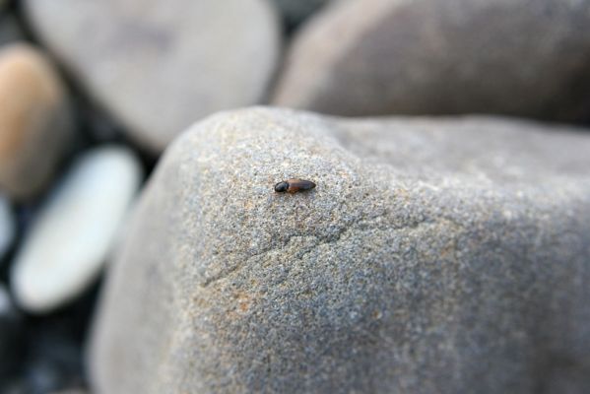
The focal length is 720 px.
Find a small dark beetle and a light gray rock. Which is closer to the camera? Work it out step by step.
Small dark beetle: pixel (294, 185), depth ≈ 8.2 cm
Light gray rock: pixel (75, 229), depth ≈ 13.0 cm
Comparison: 8.2 < 13.0
Closer: small dark beetle
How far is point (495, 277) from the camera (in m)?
0.092
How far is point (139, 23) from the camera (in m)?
0.133
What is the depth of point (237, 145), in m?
0.087
